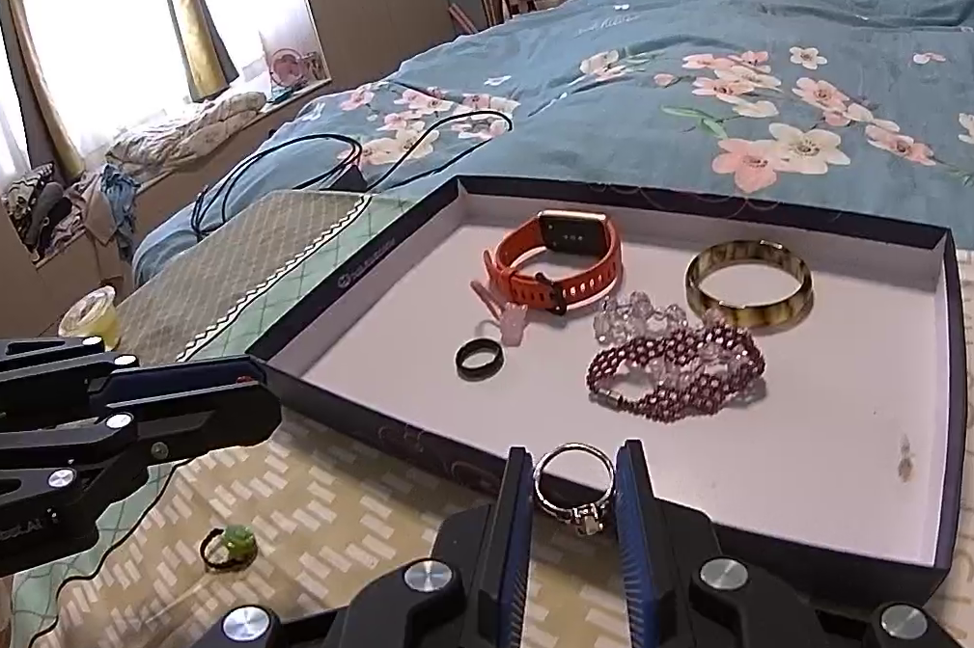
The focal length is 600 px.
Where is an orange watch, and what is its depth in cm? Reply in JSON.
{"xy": [569, 232], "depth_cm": 32.0}
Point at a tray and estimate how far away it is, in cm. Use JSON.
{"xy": [832, 480], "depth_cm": 19.0}
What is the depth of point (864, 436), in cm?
20.2
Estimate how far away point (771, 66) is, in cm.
74.2
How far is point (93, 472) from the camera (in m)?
0.106
